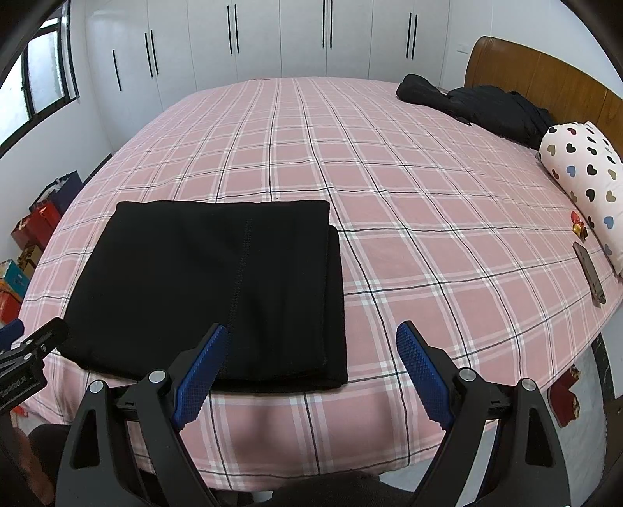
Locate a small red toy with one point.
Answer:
(578, 228)

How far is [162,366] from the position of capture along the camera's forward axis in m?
0.169

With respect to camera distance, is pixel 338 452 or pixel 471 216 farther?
pixel 471 216

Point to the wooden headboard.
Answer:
(545, 78)

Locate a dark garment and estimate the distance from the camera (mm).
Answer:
[479, 105], 717 mm

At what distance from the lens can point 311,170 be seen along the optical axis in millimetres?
382

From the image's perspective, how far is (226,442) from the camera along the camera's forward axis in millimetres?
144

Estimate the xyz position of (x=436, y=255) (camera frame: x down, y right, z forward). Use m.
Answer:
(-0.008, 0.150, 0.273)

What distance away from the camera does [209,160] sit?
41.3 centimetres

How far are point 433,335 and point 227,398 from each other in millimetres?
198

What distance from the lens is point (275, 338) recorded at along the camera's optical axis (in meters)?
0.180

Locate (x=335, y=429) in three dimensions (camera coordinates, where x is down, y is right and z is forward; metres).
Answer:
(0.133, 0.015, 0.157)

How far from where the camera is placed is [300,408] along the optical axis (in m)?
0.169

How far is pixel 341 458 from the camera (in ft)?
0.464

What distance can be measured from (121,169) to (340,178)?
1.810ft

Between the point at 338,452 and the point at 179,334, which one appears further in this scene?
the point at 179,334

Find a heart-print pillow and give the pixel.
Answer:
[584,171]

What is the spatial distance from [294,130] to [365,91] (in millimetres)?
675

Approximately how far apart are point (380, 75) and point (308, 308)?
2456mm

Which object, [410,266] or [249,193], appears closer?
[410,266]

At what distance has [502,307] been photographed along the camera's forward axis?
22.5 cm

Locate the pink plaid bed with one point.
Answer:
[428,218]

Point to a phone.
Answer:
[590,273]
